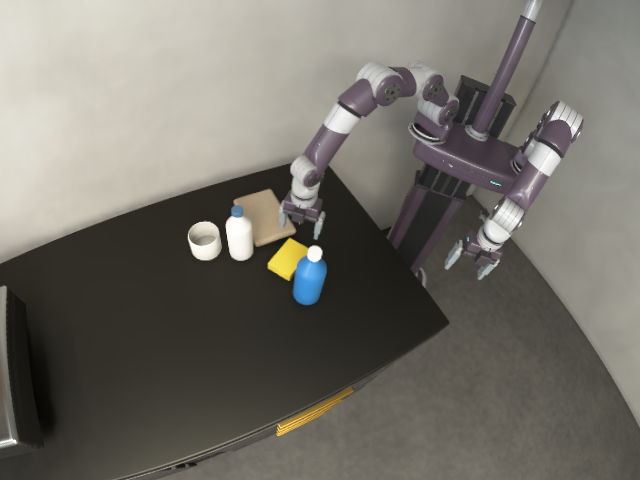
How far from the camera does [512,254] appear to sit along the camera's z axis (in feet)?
7.876

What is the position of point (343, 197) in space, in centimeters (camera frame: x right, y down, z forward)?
(8.9, -16.1, 121.9)

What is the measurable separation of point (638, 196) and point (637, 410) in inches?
71.95

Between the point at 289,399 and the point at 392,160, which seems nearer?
the point at 289,399

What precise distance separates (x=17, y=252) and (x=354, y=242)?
4.355ft

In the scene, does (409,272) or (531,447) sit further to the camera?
(531,447)

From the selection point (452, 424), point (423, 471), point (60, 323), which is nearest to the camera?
point (60, 323)

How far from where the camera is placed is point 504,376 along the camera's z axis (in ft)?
5.725

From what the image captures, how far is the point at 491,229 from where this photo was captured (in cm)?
67.0

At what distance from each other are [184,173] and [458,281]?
75.09 inches

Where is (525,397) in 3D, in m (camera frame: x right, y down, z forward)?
(1.358, 1.041, 1.658)

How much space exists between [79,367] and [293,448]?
1.132 m

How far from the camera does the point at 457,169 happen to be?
933mm

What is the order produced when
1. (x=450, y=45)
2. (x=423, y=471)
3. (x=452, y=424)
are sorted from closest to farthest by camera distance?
(x=450, y=45) → (x=423, y=471) → (x=452, y=424)

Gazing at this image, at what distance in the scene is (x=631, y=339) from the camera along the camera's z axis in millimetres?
1575

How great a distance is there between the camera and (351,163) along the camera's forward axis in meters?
1.577

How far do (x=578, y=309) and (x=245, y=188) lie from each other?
2.663 metres

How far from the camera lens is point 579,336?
197.5 centimetres

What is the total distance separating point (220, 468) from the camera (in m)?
1.275

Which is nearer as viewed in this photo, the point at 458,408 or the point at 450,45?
the point at 450,45

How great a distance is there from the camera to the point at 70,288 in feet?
2.708

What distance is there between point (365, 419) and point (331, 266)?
1.034 meters

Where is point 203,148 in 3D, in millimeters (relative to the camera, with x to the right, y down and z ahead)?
(-418, -328, 1078)
